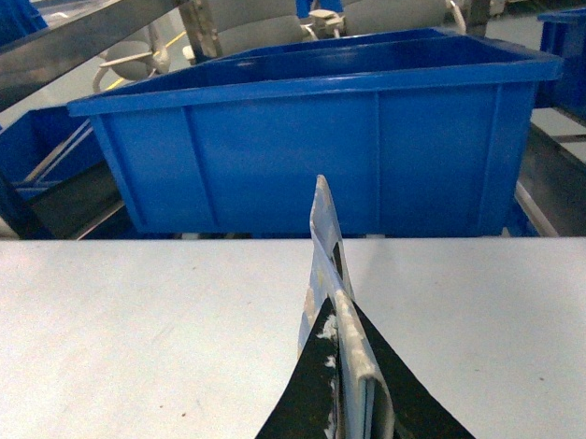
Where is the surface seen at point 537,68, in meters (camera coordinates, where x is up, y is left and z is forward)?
(0.118, -0.191, 0.290)

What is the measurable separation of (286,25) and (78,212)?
1.244 metres

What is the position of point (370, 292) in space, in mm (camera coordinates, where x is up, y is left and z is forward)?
(-57, -61, 291)

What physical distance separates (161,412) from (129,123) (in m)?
0.295

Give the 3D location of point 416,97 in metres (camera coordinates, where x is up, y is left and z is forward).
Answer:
(0.106, -0.108, 0.328)

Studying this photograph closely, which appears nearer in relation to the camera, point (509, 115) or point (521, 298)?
point (521, 298)

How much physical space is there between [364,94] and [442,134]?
79 millimetres

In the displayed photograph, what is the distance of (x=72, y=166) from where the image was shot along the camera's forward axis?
107.6 centimetres

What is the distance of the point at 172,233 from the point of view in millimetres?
475

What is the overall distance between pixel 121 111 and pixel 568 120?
88.1 cm

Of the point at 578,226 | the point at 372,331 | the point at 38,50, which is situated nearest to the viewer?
the point at 372,331

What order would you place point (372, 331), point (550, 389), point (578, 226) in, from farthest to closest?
point (578, 226) → point (550, 389) → point (372, 331)

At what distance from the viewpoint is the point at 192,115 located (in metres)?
0.388

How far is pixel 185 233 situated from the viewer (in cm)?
47.4

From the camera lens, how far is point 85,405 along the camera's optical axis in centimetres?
25.8

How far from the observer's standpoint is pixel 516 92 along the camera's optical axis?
31.0 centimetres

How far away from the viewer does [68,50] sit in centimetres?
59.6

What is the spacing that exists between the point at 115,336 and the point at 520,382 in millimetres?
291

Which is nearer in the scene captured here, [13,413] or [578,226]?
[13,413]

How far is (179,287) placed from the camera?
33.3 cm

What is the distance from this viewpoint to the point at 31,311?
0.341m

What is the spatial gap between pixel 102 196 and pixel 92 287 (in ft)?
0.986

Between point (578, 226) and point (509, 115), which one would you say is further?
point (578, 226)
